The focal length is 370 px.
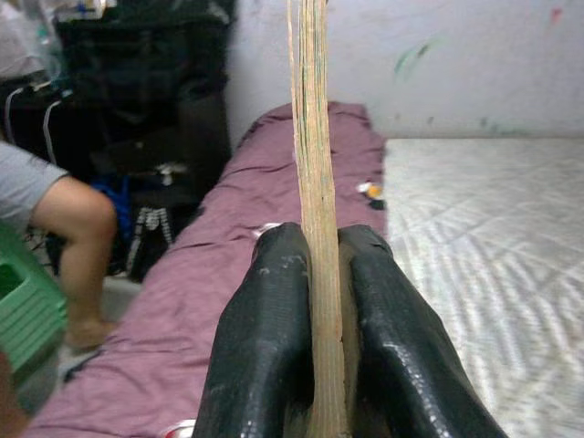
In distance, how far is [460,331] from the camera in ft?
1.908

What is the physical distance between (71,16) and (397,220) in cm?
115.3

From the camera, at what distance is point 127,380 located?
529mm

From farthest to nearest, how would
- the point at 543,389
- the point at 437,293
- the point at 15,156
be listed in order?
the point at 15,156, the point at 437,293, the point at 543,389

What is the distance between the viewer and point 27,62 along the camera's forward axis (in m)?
1.274

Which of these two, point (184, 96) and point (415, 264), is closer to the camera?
point (415, 264)

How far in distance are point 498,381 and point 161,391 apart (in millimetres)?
460

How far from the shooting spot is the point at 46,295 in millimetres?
1030

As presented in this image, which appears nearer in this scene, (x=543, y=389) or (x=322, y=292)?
(x=322, y=292)

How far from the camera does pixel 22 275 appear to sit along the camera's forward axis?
3.231ft

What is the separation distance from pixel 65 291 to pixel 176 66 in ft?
2.231

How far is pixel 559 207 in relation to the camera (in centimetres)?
88.4

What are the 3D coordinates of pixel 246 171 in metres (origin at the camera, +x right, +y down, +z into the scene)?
(-0.136, -0.143, 1.136)

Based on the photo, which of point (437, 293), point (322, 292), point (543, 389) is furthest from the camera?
point (437, 293)

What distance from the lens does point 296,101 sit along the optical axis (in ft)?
0.333

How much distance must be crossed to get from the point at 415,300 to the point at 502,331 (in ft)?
2.021

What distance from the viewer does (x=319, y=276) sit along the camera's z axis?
82 mm

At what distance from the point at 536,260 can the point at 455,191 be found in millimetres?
318

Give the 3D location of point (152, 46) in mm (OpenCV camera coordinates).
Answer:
(-378, -467, 1015)

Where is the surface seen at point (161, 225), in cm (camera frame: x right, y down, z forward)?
(-43.8, 2.7, 125.0)

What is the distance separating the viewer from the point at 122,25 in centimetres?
99.9

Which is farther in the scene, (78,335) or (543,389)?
(78,335)

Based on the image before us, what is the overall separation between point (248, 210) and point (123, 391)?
1.693 feet
